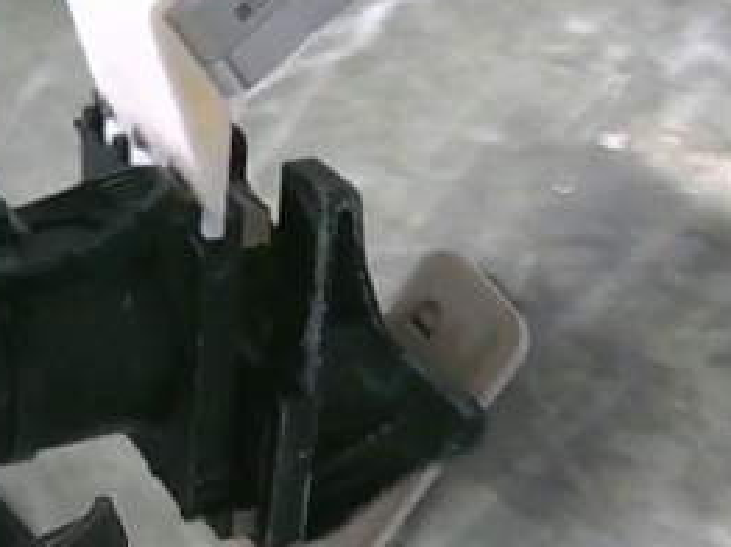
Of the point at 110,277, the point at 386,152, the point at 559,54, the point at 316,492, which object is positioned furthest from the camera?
the point at 386,152

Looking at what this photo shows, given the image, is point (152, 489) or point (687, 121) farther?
point (152, 489)

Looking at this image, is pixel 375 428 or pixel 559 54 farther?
pixel 559 54

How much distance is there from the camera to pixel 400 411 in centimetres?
30.0

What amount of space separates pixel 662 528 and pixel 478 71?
169 mm

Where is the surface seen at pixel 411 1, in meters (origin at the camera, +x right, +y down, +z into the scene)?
(0.017, -0.097, 0.411)

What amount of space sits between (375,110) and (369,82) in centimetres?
1.2

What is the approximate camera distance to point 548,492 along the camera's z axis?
32.7cm

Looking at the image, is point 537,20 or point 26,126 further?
point 26,126

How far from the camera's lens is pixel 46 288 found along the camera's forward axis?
24.2cm

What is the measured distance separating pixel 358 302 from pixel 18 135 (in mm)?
360

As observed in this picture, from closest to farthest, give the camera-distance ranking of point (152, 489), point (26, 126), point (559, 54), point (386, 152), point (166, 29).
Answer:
point (166, 29) < point (559, 54) < point (386, 152) < point (152, 489) < point (26, 126)

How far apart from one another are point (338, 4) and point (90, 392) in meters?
0.10

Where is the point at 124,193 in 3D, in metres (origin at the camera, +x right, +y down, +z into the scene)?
(-0.053, -0.017, 0.254)

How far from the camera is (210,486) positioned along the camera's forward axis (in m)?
0.27

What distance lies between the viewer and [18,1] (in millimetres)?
599

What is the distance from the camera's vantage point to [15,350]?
0.795 ft

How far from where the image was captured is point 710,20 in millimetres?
326

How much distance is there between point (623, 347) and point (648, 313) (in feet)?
0.04

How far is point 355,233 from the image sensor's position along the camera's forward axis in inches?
9.74

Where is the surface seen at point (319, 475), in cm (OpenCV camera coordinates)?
(-1.2, 5.4, 29.1)

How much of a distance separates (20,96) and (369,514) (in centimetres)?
33.2

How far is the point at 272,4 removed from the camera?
231 mm
